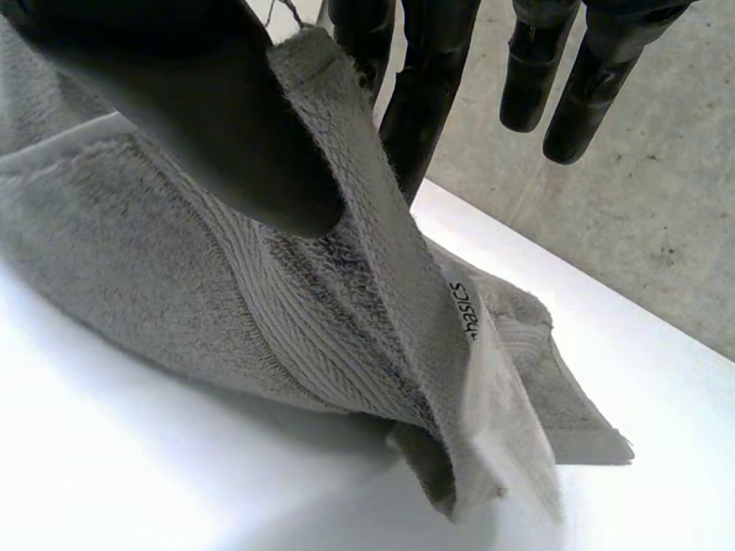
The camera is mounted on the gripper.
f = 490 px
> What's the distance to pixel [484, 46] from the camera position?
I'd estimate 0.736 metres.
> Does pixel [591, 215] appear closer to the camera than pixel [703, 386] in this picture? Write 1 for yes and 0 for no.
0
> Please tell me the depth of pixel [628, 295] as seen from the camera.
It's roughly 0.623 metres from the lens.
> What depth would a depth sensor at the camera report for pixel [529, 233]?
The camera is 0.712 metres from pixel [529, 233].
